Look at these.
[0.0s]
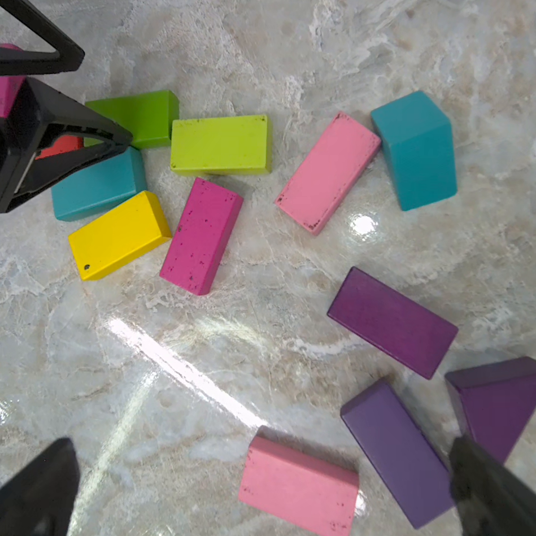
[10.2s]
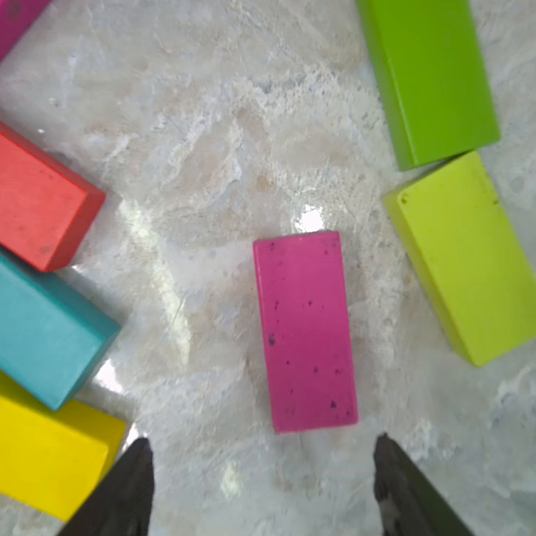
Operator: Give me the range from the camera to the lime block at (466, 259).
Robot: Approximately 4.8 inches.
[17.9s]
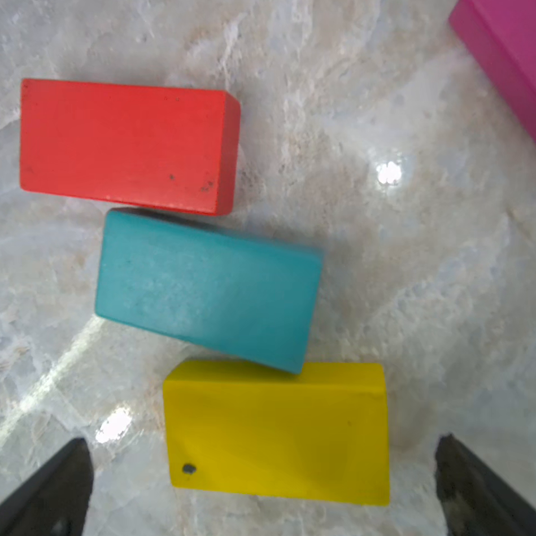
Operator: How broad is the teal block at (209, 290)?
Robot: I'd put it at 1.2 inches.
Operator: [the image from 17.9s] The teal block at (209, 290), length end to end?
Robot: That's around 2.4 inches.
